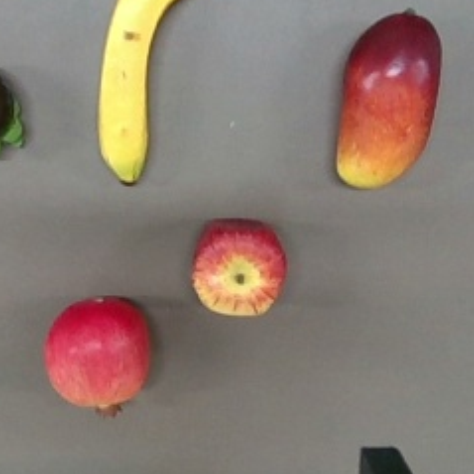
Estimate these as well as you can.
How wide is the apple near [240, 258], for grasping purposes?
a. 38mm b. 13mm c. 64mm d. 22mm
c
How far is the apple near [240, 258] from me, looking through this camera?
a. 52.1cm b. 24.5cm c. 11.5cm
a
